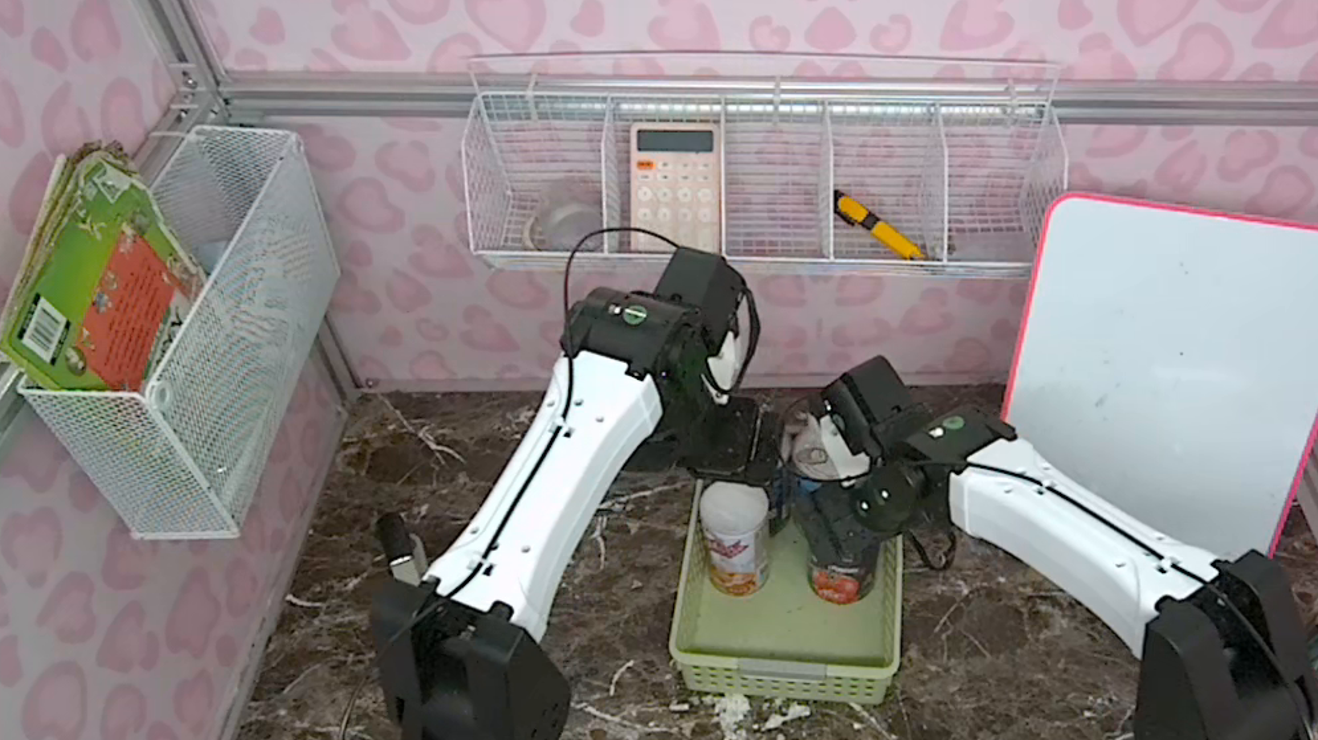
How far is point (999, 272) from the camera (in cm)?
97.0
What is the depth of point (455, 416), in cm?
121.1
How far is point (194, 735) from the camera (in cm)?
96.7
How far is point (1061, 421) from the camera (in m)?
0.947
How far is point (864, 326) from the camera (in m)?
1.210
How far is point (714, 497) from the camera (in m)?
0.969
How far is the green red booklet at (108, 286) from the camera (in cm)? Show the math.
Real span ≈ 17.5 cm
Edges: (72, 392), (143, 179)
Span in pixels = √((143 - 72)² + (392 - 179)²) = 225 px
Focal length ≈ 990 px
Distance from the camera = focal length × real span / span in pixels = 990 × 17.5 / 225 = 77.0 cm
